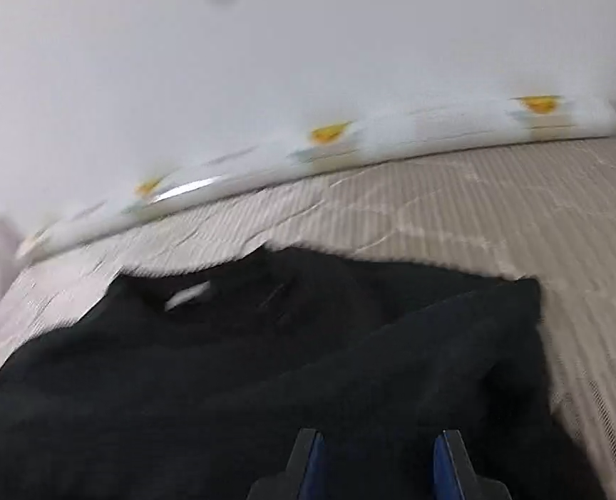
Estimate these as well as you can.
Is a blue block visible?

no

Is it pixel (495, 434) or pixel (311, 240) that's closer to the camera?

pixel (495, 434)

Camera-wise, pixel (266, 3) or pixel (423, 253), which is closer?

pixel (423, 253)

